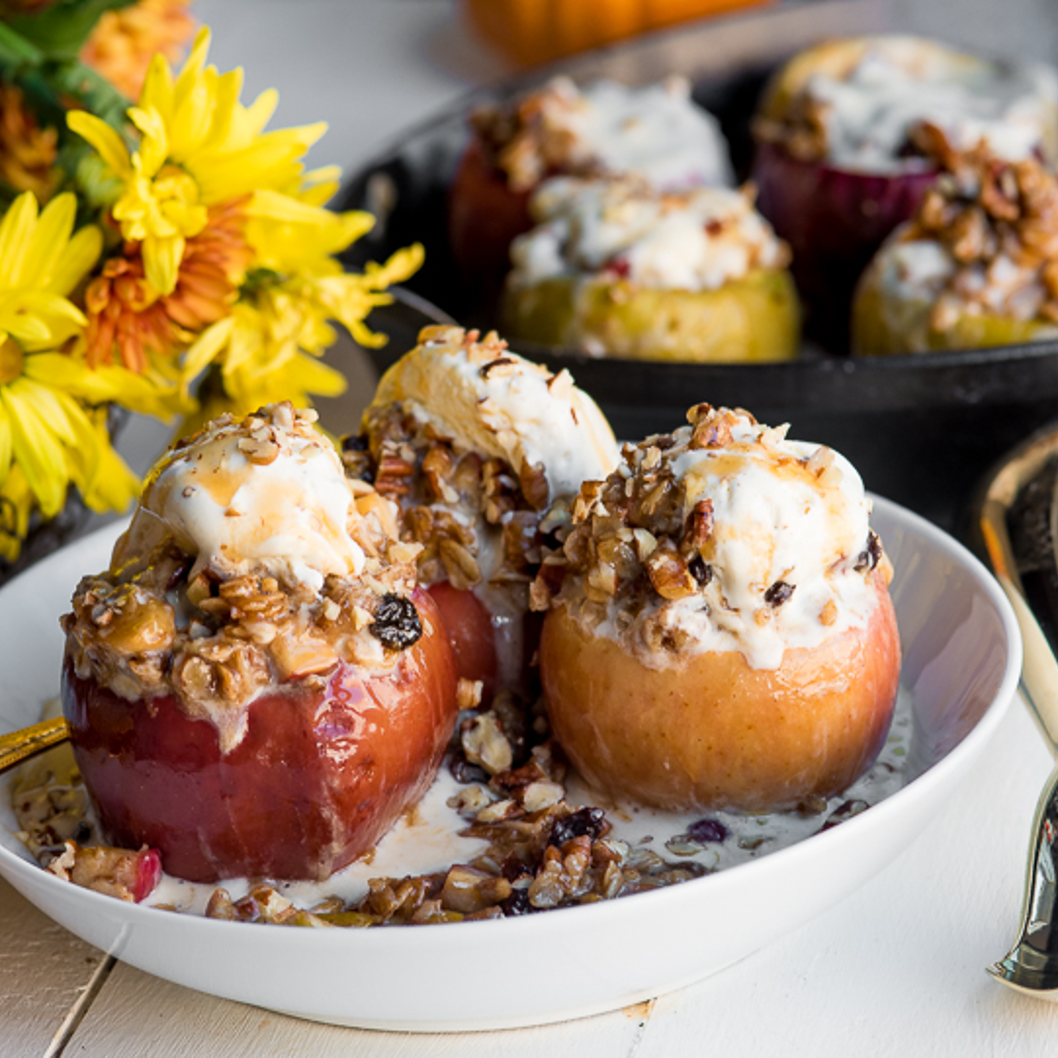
Depth reading at the baked apple seen at [255, 661] in meters? Round it. -> About 0.43 m.
What is the depth value of the red baked apple seen at [274, 769] in meters? Round it. -> Roughly 0.44 m.
At what distance from the camera does the white ceramic bowl seen at [530, 945] appear in meters? Round it. -> It's 0.41 m away.
Straight-line distance, point [787, 464] to the white ceramic bowl seen at [530, 945] in meters? Round it. -> They're about 0.11 m apart.
Estimate the true distance between the red baked apple seen at [274, 769] and the baked apple seen at [255, 661]. I need it in meters. Round it. -> roughly 0.02 m
So how far away from us is point [374, 746] in this picture in meters? Round it. -> 0.44 m or so.
What's the z-distance of point [787, 464] from the camera in meters? Round it. -> That's 0.45 m.
How far does point [497, 611] lie from the point of view of this shot in meters? Round it. -> Somewhere near 0.49 m.
